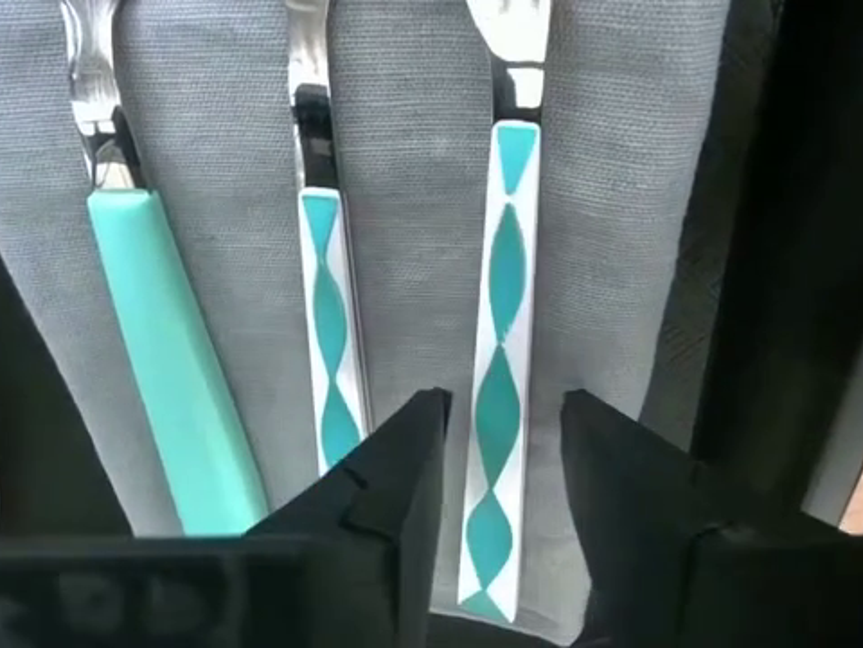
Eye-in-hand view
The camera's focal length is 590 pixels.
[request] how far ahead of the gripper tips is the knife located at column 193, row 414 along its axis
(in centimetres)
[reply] approx. 0.8 centimetres
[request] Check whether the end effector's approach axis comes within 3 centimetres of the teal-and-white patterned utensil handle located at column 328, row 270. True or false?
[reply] false
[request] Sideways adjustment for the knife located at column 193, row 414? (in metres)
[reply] left 0.064 metres
